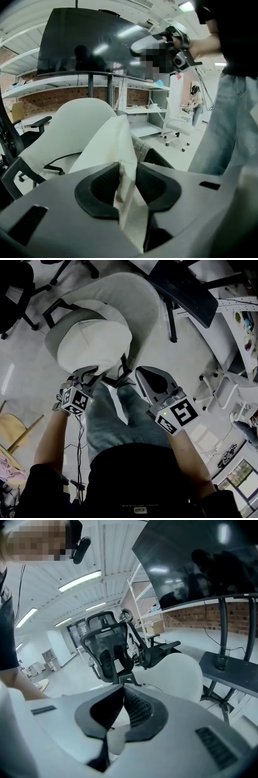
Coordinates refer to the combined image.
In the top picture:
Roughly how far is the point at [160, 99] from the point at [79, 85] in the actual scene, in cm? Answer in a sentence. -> My estimate is 163.3 cm.
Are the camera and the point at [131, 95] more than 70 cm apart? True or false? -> true
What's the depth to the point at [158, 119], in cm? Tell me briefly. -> Approximately 172.8 cm.
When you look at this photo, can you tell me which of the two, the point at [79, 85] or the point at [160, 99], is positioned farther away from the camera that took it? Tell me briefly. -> the point at [160, 99]
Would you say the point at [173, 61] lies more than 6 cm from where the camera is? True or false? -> true
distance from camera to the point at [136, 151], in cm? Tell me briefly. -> About 26.5 cm.
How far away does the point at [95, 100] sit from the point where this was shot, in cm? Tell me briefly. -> About 33.1 cm from the camera.
